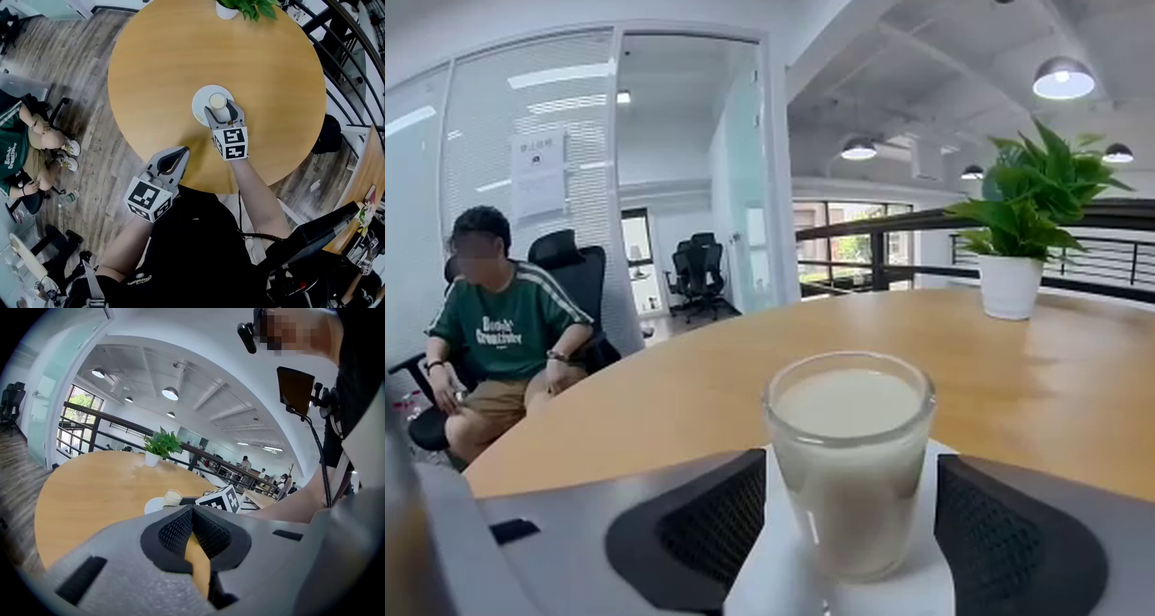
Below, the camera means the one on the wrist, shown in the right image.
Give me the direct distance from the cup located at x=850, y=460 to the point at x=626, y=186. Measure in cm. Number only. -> 508.5
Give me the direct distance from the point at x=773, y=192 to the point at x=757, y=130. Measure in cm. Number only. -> 47.1
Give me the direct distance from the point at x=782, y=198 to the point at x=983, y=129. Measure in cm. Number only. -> 581.0
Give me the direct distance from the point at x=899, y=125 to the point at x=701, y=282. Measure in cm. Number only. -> 462.4
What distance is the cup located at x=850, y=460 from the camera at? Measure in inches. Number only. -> 2.5
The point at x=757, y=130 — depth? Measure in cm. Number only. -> 182.9
